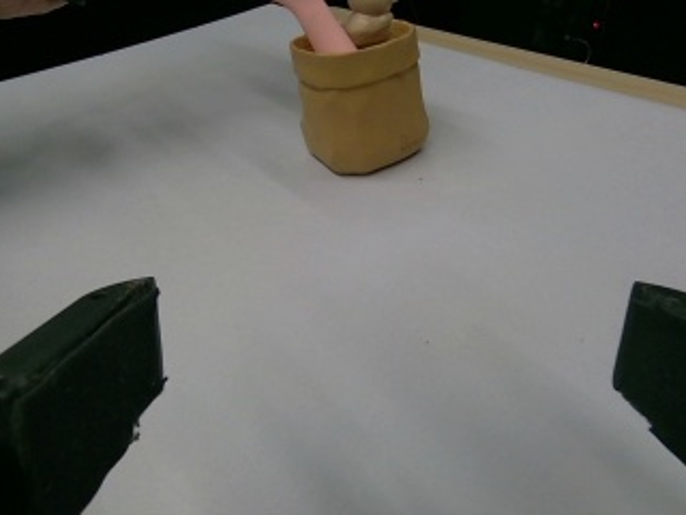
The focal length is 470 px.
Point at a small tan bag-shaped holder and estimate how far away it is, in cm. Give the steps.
Pixel: (365, 125)
Endpoints: (355, 51), (371, 173)
Size in pixels = √((371 − 355)² + (173 − 51)²) = 123 px
True size ≈ 7.5 cm
Depth = focal length × true size ÷ size in pixels = 470 × 7.5 ÷ 123 = 28.7 cm
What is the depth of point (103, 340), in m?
0.07
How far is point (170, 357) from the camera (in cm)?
20.7
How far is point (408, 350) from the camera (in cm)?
19.7
